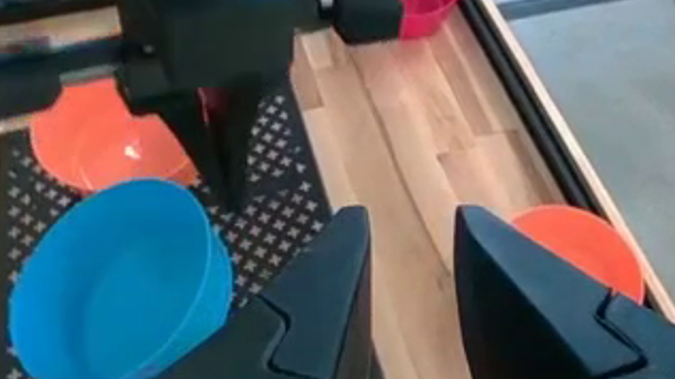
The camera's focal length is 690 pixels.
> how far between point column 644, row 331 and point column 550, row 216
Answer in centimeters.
53.1 centimeters
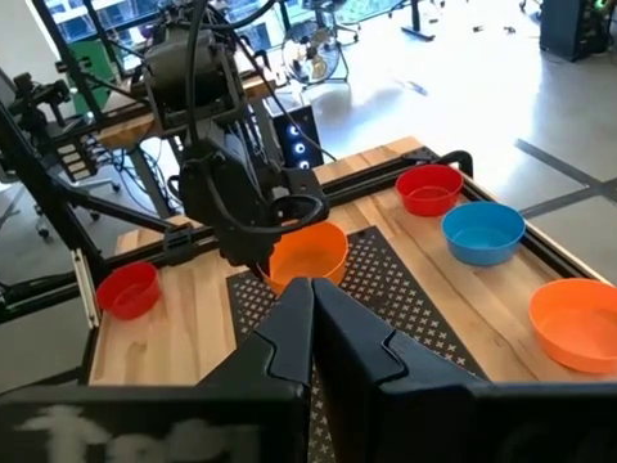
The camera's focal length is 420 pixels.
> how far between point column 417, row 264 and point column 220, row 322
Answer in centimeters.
33.7 centimeters
